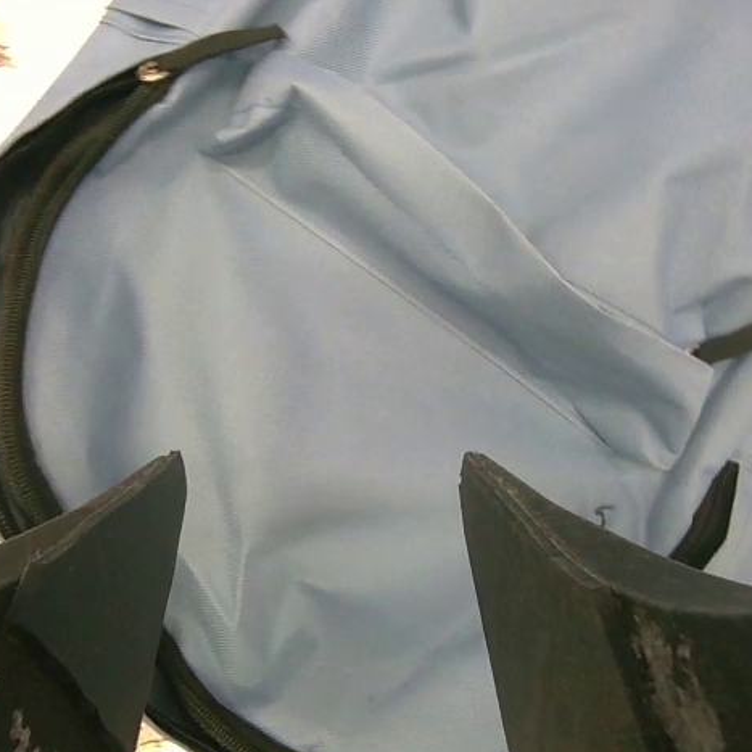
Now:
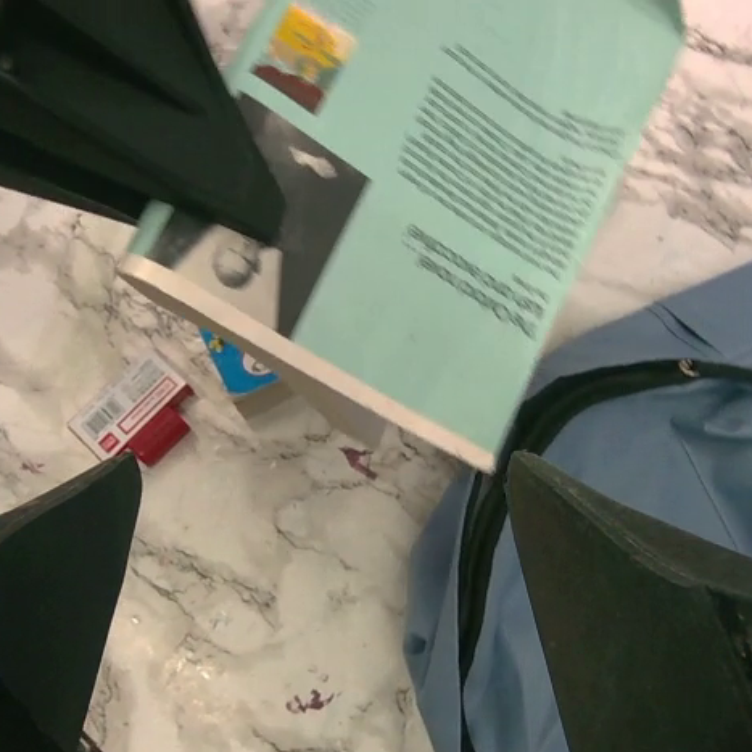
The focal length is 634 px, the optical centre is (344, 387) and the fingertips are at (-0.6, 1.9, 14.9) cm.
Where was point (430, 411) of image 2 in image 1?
out of view
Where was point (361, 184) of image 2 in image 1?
out of view
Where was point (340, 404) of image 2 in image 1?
out of view
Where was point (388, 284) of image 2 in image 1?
out of view
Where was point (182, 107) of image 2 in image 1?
out of view
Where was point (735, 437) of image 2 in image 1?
[256, 129]
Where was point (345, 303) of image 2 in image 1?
out of view
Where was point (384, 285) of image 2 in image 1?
out of view
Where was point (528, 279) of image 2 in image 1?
out of view
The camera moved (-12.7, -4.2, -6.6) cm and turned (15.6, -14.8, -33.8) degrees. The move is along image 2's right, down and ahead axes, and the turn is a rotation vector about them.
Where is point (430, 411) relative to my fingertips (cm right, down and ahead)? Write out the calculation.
Match in image 1: out of view, so can't triangulate
Depth ~ 19.0 cm
Right of the camera = (x - centre x) * depth / focal length = (430 - 344) * 19.0 / 634 = 2.6 cm
Down from the camera = (y - centre y) * depth / focal length = (411 - 387) * 19.0 / 634 = 0.7 cm
Offset = (right, down, depth) - fingertips = (2.6, 0.7, 19.0) - (-0.6, 1.9, 14.9) = (3.2, -1.2, 4.1) cm
Between the fingers? no
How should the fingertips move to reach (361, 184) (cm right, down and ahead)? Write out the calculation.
Match in image 1: out of view, so can't triangulate
Depth ~ 18.5 cm
Right of the camera = (x - centre x) * depth / focal length = (361 - 344) * 18.5 / 634 = 0.5 cm
Down from the camera = (y - centre y) * depth / focal length = (184 - 387) * 18.5 / 634 = -5.9 cm
Offset = (right, down, depth) - fingertips = (0.5, -5.9, 18.5) - (-0.6, 1.9, 14.9) = (1.1, -7.8, 3.6) cm
Between the fingers? no
